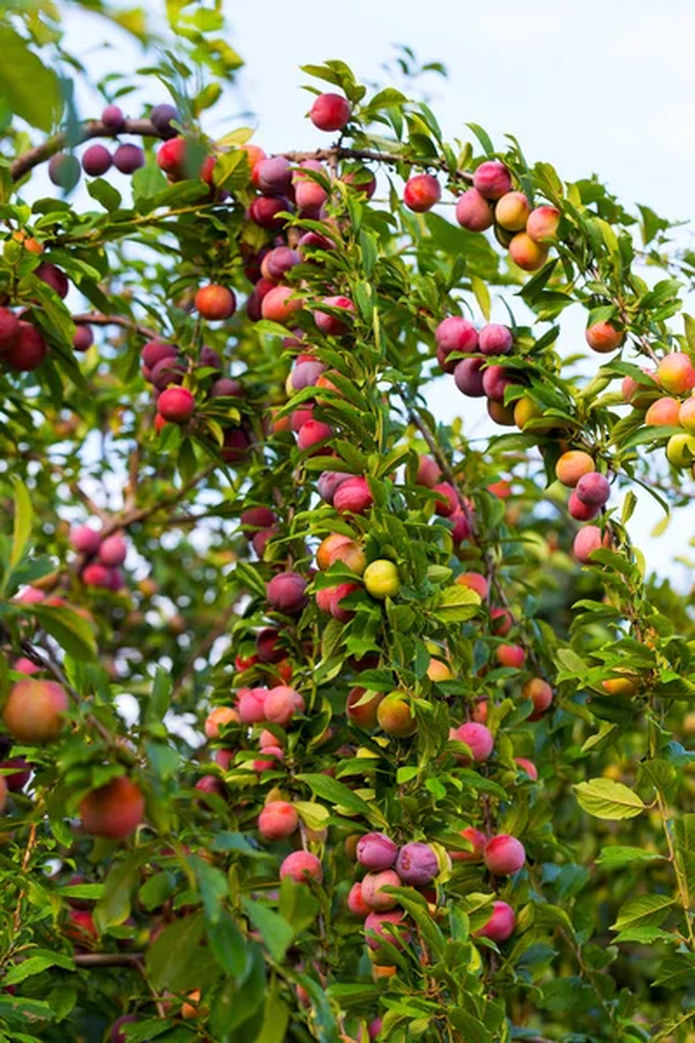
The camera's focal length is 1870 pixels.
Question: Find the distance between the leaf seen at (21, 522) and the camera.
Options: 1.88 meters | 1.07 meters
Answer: 1.07 meters

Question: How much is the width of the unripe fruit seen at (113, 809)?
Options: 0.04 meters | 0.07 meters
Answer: 0.04 meters

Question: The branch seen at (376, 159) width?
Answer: 0.01 meters

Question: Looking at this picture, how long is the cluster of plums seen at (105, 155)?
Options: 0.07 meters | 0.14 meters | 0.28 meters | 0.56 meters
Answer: 0.14 meters

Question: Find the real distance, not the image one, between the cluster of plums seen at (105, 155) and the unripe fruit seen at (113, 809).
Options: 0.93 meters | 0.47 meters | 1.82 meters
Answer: 0.93 meters

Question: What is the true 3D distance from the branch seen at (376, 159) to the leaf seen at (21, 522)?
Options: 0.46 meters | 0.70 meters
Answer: 0.70 meters

